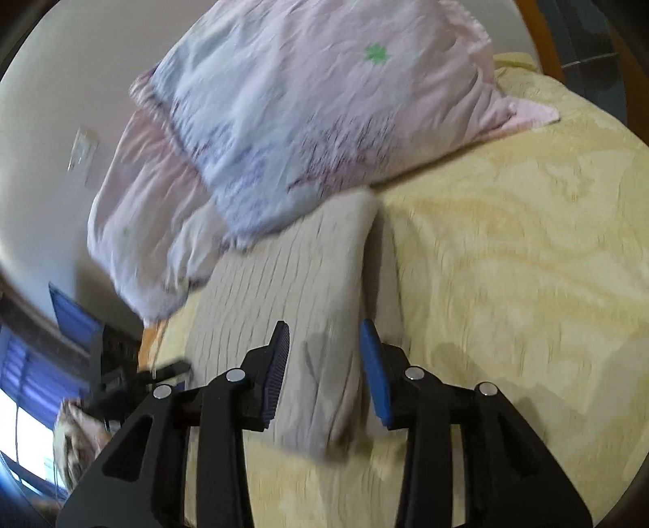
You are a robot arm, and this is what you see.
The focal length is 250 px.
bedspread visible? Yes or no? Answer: Yes.
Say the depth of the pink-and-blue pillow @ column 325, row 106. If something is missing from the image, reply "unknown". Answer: About 206mm.
